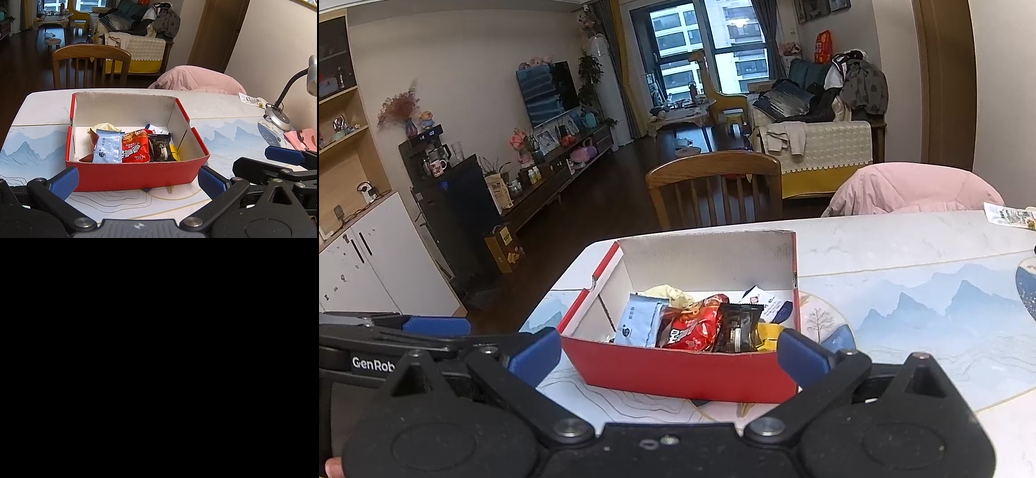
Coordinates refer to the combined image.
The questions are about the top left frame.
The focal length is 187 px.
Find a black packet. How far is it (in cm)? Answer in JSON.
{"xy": [161, 147], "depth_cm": 41.2}
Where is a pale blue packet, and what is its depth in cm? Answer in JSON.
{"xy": [108, 147], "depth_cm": 36.9}
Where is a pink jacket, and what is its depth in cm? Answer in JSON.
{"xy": [198, 80], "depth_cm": 94.2}
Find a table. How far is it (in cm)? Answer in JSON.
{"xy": [36, 146], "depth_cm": 41.7}
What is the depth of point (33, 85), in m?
1.91
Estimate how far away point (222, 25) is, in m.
2.12
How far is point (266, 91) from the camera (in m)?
1.00
